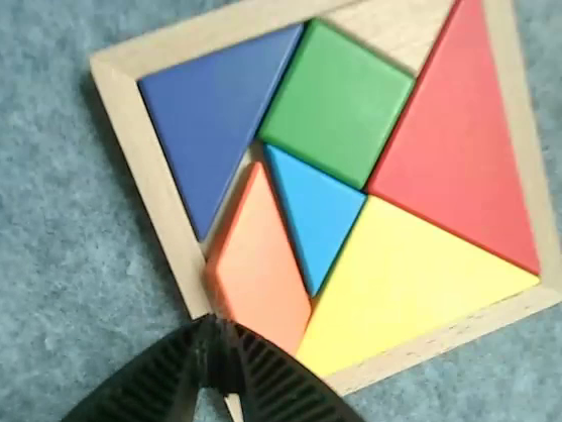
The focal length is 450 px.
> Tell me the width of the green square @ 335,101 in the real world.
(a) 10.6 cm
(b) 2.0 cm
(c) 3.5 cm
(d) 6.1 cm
c
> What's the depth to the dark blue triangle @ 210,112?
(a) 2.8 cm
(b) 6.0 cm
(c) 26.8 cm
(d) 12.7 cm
d
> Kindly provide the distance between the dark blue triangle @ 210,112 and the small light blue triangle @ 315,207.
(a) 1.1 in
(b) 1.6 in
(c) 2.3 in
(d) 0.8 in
b
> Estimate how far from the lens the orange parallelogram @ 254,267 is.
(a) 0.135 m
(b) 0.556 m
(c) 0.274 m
a
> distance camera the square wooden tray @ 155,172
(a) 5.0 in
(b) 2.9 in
a
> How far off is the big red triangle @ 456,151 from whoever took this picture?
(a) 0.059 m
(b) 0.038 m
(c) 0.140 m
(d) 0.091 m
c
